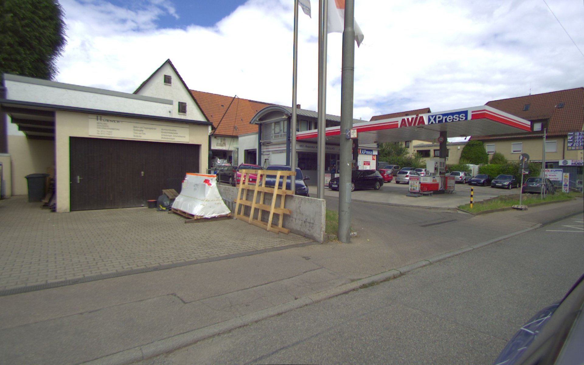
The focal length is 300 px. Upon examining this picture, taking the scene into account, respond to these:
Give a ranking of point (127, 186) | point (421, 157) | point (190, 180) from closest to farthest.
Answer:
1. point (190, 180)
2. point (127, 186)
3. point (421, 157)

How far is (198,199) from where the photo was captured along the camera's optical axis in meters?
9.01

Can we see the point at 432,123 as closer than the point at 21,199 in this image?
No

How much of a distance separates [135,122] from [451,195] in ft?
54.6

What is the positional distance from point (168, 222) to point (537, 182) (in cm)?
2727

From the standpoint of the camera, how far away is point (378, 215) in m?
10.9

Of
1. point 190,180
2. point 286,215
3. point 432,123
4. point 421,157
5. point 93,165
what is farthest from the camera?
point 421,157

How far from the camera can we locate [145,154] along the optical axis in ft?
38.5

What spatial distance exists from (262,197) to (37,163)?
1260 cm

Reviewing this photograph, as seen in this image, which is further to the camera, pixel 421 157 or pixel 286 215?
pixel 421 157

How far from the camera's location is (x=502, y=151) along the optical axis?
1764 inches

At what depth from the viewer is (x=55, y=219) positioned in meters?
8.62

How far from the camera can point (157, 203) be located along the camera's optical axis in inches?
451

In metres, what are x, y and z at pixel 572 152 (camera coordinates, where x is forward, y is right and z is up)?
(38.94, 36.72, 3.33)

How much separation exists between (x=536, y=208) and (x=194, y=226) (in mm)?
16157

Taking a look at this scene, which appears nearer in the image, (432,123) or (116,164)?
(116,164)

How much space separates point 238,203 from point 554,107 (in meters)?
51.6

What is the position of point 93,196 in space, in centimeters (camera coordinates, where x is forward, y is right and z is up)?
(1069, -690, -57)

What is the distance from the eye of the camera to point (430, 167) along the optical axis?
61.4 feet

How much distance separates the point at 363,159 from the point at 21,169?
26959 mm

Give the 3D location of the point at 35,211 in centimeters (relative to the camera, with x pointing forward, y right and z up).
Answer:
(988, -828, -102)

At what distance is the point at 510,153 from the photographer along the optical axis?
44099mm

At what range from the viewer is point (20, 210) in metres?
10.0
